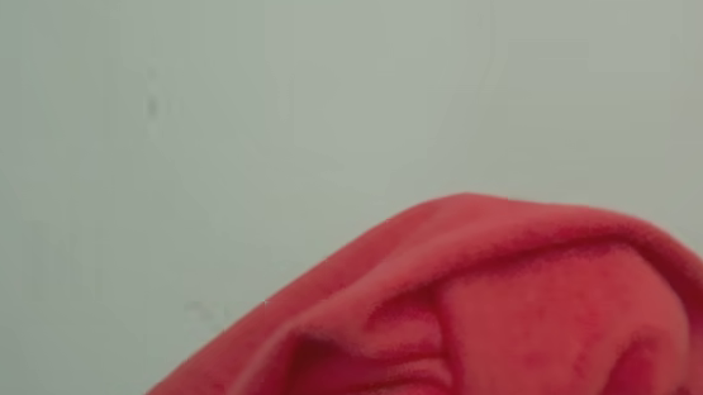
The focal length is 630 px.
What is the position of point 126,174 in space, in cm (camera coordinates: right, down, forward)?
(-16.6, -1.7, 52.3)

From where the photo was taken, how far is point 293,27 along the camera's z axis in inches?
19.78

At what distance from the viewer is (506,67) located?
0.511 metres

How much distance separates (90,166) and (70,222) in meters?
0.047

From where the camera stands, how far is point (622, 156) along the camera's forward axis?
20.73 inches

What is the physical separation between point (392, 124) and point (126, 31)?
20.0 cm

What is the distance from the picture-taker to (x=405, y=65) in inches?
20.08

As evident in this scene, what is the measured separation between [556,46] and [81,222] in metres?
0.399

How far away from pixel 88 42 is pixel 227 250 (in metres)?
0.179

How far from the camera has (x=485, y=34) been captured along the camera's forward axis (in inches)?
19.84

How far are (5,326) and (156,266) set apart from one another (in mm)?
121

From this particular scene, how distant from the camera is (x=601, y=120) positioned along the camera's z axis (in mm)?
520

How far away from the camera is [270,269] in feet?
1.785

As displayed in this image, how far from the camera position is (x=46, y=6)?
1.626 ft

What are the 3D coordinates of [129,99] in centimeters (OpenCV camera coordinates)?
(-15.9, -7.1, 51.1)

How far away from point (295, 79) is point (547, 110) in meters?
0.208

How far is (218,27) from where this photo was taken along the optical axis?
1.647 feet

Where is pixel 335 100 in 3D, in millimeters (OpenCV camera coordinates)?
(-12, -77, 515)
